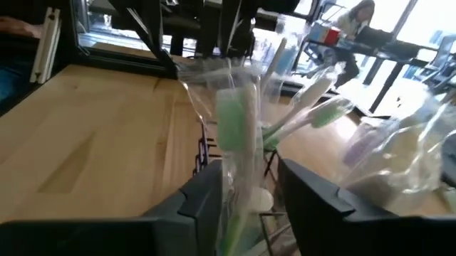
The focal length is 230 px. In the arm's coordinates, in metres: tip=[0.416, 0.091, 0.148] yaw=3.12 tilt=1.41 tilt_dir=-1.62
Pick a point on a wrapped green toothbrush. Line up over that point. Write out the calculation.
Wrapped green toothbrush: at (235, 135)
Spot straight below the gripper: (255, 166)
Gap right in the picture ≈ -0.012 m
Gap up in the picture ≈ 0.003 m
Picture right, in the arm's axes = (cos(yaw), sin(yaw)) = (cos(3.12), sin(3.12)) = (-1.000, 0.022)
Picture up, in the arm's axes = (-sin(yaw), cos(yaw)) = (-0.022, -1.000)
Move = gap right * picture right + gap up * picture up = -0.012 * (-1.000, 0.022) + 0.003 * (-0.022, -1.000) = (0.012, -0.003) m
New position = tip + move = (0.416, 0.091) + (0.012, -0.003) = (0.428, 0.088) m
Distance to move = sqrt(0.012^2 + (-0.003)^2) = 0.012 m
Already lined up (within 0.02 m)? 0.012 < 0.02, so yes
